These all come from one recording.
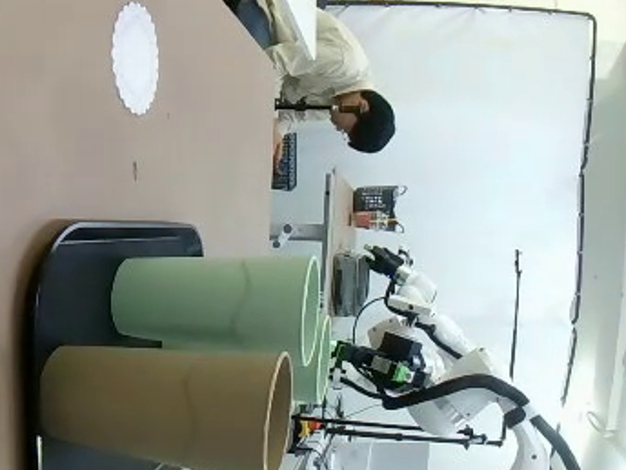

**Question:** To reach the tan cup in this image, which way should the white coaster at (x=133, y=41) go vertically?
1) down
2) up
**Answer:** 1

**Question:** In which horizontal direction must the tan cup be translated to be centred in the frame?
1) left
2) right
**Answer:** 2

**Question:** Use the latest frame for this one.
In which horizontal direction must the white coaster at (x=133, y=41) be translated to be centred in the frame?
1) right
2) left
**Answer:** 1

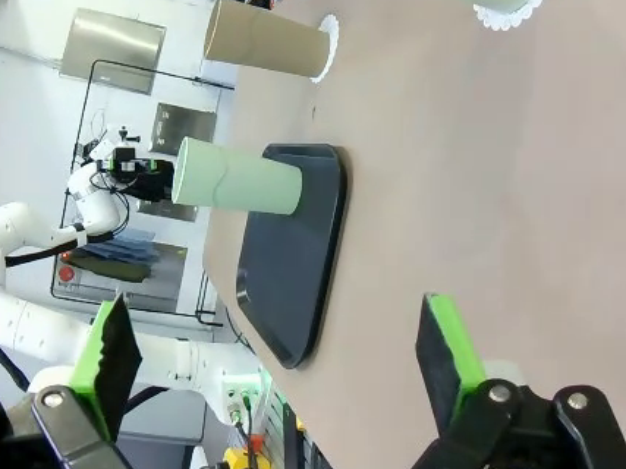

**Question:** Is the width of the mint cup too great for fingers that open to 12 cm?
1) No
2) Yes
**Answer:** 1

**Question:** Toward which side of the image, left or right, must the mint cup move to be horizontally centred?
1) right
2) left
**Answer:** 1

